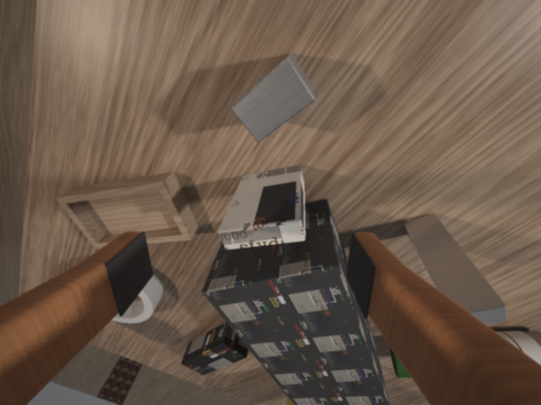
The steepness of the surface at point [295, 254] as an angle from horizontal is 90°.
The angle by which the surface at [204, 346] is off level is 90°.
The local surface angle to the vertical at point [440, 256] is 0°.
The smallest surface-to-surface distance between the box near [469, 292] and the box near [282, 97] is 0.134 m.
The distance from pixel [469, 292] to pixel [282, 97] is 0.150 m.
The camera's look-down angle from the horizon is 57°.
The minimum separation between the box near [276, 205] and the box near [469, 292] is 0.092 m.
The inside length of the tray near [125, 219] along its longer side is 0.090 m.
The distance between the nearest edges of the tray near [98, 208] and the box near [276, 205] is 0.057 m.
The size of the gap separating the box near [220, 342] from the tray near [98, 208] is 0.151 m.
